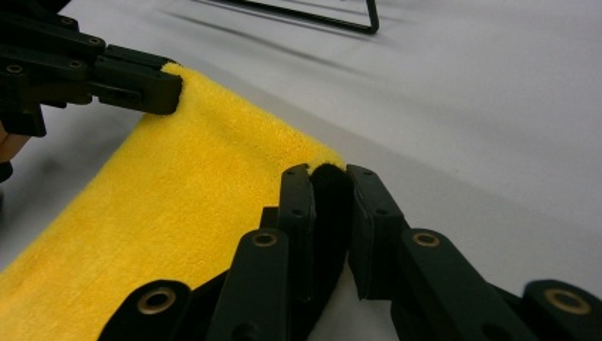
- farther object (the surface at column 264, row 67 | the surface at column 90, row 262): The surface at column 264, row 67
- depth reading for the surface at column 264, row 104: 18 centimeters
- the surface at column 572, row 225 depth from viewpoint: 10 centimeters
